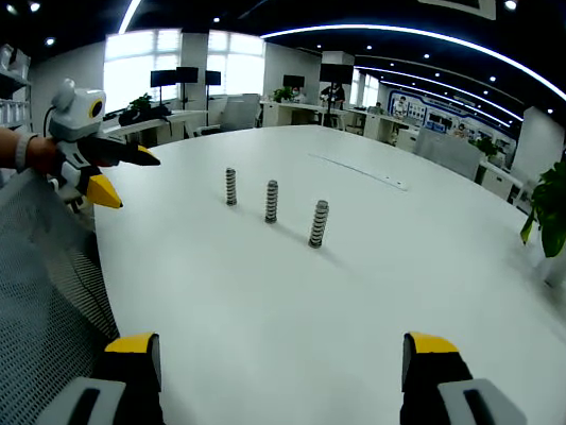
Estimate the camera's range to the surface at 299,54.
5.378 m
Estimate the camera's range to the surface at 362,203.
0.392 m
Estimate the camera's range to the surface at 158,173.
0.464 m
Estimate the camera's range to the surface at 325,238.
0.291 m
Estimate the camera's range to the surface at 191,167.
0.502 m
Estimate the camera's range to the surface at 224,100.
4.608 m
